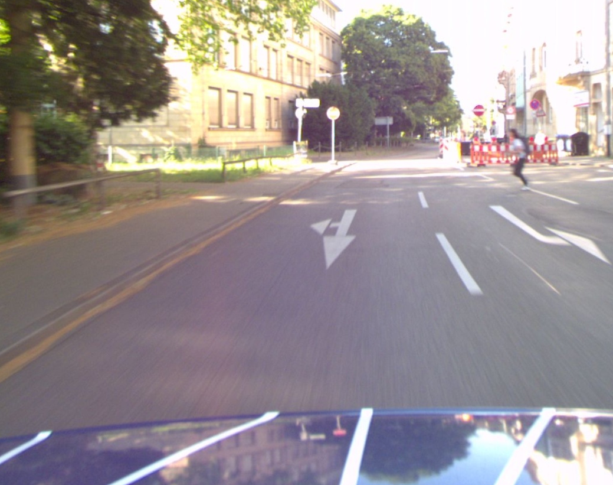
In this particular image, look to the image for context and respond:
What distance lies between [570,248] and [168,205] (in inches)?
330

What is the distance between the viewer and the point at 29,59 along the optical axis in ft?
23.8

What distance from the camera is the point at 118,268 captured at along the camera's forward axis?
713cm

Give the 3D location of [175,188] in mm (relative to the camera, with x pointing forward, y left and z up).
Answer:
(16087, 3680, 1618)

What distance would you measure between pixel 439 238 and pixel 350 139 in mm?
37959

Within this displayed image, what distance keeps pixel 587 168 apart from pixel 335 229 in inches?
737

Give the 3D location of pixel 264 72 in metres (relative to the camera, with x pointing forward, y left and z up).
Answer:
(40.28, 3.10, 12.94)

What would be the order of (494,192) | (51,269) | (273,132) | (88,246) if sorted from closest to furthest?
(51,269), (88,246), (494,192), (273,132)

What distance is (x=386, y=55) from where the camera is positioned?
181 ft

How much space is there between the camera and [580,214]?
10557 mm

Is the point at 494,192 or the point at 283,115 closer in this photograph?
the point at 494,192

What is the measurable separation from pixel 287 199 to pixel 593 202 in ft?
25.4

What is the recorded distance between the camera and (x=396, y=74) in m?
65.0

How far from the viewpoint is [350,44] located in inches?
2236

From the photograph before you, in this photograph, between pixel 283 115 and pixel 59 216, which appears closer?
pixel 59 216

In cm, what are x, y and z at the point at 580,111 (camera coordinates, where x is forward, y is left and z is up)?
(3128, -1741, 804)

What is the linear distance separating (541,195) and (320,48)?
4466cm

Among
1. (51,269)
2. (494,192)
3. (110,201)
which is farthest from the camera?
(494,192)

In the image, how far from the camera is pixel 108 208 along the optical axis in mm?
11503

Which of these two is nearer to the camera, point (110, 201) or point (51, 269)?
point (51, 269)

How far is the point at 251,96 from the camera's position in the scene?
128ft

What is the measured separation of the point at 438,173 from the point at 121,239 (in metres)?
16.6

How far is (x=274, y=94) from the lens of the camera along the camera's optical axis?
42534mm
